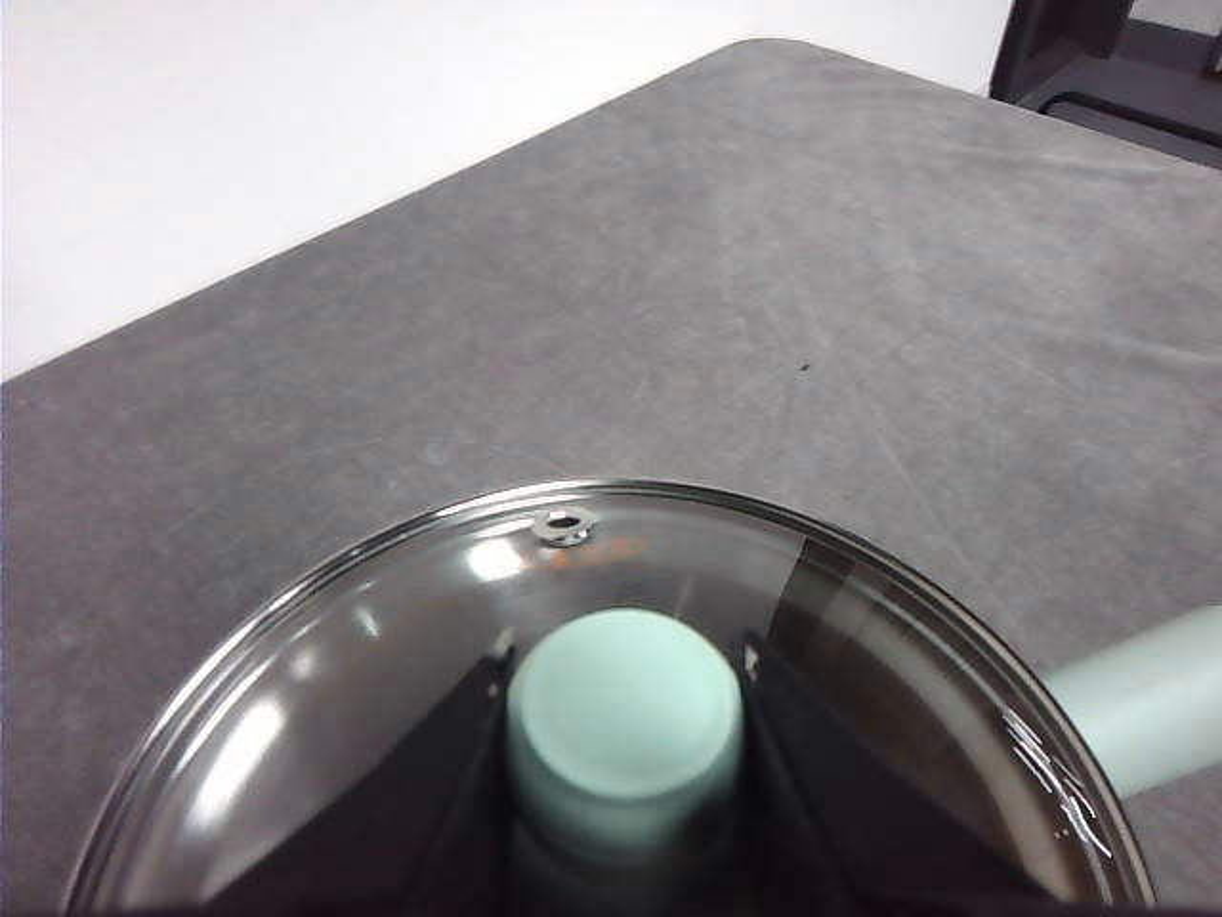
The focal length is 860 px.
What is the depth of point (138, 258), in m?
0.449
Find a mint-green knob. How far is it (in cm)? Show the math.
Position in the image: (625, 705)
Endpoints: (625, 610), (625, 860)
Size in pixels = 860 - 610 = 250 px
Physical size ≈ 2.9 cm
Distance from the camera = focal length · physical size / size in pixels = 860 · 2.9 / 250 = 10.0 cm
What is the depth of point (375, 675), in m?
0.166
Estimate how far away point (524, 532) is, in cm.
18.0
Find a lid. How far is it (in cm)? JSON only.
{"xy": [337, 667], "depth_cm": 16.4}
